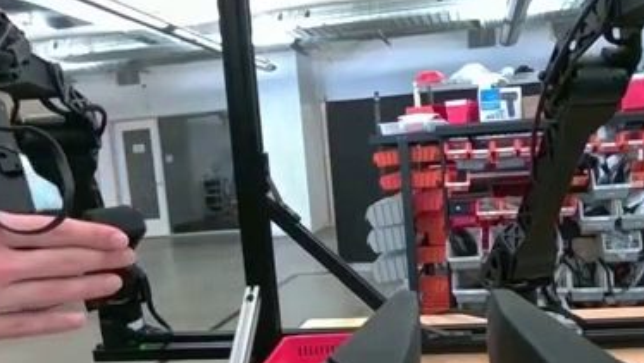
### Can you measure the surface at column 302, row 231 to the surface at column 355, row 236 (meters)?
roughly 3.7 m

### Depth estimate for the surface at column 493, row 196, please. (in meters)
roughly 2.5 m

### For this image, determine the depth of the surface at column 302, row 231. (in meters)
roughly 0.8 m

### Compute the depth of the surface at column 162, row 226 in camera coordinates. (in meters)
roughly 5.1 m

